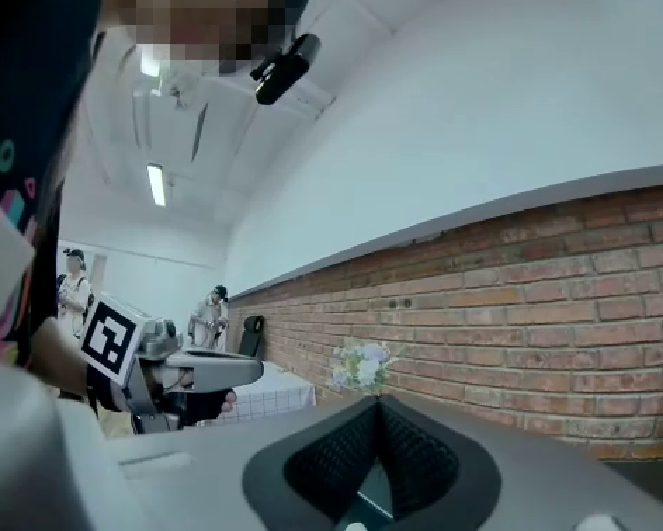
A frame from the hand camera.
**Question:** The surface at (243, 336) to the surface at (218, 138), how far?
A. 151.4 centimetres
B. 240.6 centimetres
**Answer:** B. 240.6 centimetres

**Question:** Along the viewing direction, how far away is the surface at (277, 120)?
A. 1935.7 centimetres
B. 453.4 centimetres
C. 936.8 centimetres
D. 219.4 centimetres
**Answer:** D. 219.4 centimetres

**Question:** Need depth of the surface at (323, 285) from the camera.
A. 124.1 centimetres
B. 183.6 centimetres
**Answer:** A. 124.1 centimetres

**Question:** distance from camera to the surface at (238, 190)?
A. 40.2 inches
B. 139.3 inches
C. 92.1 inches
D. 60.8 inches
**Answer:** B. 139.3 inches

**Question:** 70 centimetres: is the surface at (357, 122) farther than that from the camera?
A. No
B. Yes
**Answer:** B. Yes

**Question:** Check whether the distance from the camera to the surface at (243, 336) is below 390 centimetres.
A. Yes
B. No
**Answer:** A. Yes

